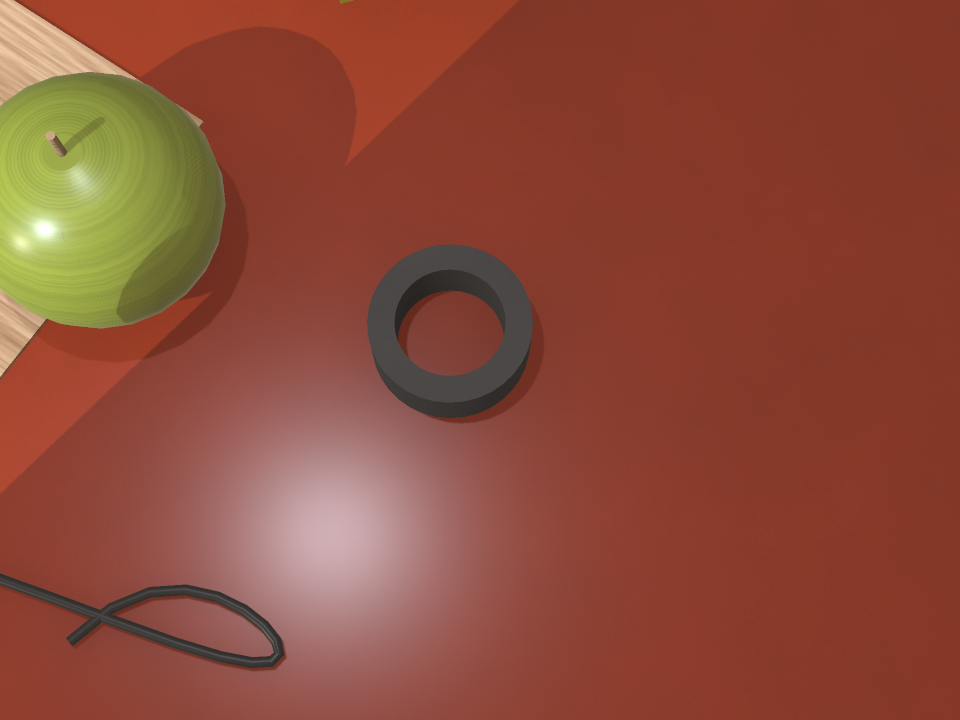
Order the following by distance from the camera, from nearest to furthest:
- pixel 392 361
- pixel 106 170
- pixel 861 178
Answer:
pixel 106 170 → pixel 392 361 → pixel 861 178

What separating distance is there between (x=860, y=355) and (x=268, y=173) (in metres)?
0.190

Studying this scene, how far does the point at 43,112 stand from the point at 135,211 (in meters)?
0.036

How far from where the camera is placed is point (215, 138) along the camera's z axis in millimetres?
428

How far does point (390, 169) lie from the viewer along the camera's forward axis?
1.397ft

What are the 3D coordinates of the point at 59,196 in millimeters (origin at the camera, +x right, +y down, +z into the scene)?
(-108, -42, 352)

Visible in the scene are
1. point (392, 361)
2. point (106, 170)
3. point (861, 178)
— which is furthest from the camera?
point (861, 178)

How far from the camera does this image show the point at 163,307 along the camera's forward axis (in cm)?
38.5

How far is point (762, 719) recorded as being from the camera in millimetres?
381

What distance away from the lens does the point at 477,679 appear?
15.11 inches

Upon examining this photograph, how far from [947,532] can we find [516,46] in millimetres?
199

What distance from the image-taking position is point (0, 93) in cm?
43.1

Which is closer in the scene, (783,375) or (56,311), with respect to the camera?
(56,311)

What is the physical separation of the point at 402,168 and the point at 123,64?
0.096 metres

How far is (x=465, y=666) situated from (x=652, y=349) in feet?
0.357

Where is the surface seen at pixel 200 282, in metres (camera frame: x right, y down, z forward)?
(-0.085, -0.024, 0.415)

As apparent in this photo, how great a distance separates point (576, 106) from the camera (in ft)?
1.418

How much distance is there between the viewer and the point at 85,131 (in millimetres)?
356

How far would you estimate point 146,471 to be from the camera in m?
0.399

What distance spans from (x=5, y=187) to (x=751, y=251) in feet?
0.711

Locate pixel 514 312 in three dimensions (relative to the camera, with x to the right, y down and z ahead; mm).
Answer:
(10, -14, 393)
